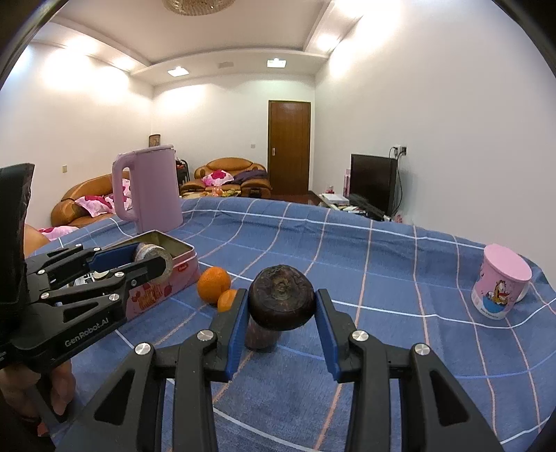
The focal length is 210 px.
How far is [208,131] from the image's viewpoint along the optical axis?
3.82m

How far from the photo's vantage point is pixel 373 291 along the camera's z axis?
0.28 meters

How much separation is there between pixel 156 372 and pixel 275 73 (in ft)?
16.17

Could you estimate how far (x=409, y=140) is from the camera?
4.173 feet

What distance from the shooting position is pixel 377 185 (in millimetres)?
1589

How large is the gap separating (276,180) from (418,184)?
3.42 metres

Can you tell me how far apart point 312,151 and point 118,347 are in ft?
15.06

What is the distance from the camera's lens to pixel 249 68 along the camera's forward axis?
324.3cm

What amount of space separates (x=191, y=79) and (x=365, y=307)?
509.9 centimetres

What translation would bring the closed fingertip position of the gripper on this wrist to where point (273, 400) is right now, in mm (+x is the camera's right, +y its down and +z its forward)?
(-7, 95, 8)

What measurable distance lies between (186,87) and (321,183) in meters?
3.58

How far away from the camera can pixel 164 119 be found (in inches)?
141.23

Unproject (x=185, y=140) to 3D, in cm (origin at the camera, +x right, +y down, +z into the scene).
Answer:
(-199.2, -206.8, 382.8)

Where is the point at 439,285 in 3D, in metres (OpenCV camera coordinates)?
(0.260, 0.077, 0.272)

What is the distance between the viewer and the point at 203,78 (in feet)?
11.04

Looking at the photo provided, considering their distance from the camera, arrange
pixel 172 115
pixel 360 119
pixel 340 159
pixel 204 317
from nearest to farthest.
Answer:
1. pixel 204 317
2. pixel 360 119
3. pixel 340 159
4. pixel 172 115

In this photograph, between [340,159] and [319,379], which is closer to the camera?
[319,379]

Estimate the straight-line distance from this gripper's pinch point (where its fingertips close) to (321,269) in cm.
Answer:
21.6

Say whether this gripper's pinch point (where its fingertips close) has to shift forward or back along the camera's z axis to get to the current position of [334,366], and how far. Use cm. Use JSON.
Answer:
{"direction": "back", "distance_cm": 6.3}

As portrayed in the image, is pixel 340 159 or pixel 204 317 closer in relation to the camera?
pixel 204 317

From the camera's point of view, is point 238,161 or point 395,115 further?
point 238,161

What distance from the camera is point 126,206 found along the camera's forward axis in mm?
2087

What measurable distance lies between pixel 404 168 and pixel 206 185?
2.96 meters

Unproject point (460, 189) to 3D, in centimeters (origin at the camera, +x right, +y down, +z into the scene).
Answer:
(100.7, -27.6, 84.9)

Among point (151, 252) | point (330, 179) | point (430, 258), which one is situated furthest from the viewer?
point (330, 179)

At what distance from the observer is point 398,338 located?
191 mm

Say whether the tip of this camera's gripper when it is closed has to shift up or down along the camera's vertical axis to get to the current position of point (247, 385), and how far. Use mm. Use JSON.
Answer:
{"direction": "down", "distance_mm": 89}
